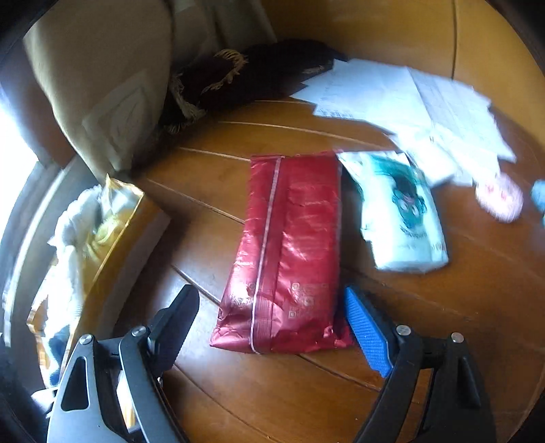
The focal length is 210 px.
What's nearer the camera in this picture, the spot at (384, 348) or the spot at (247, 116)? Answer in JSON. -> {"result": "spot at (384, 348)"}
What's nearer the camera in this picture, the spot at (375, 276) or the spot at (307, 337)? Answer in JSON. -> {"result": "spot at (307, 337)"}
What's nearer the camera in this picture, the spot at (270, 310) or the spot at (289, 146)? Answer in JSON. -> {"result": "spot at (270, 310)"}
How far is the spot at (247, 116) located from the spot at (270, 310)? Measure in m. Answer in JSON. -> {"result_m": 0.255}
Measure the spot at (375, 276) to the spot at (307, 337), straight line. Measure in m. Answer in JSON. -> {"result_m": 0.060}
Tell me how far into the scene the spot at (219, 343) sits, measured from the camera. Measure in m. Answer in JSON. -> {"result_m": 0.110}
